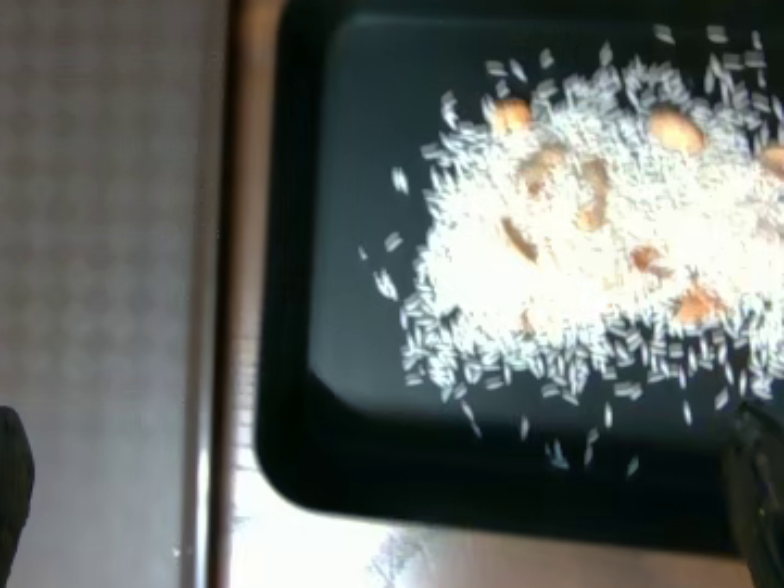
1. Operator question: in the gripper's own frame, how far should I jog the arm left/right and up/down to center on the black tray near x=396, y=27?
right 1.1 centimeters, up 2.3 centimeters
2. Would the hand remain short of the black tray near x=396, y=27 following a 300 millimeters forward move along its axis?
no
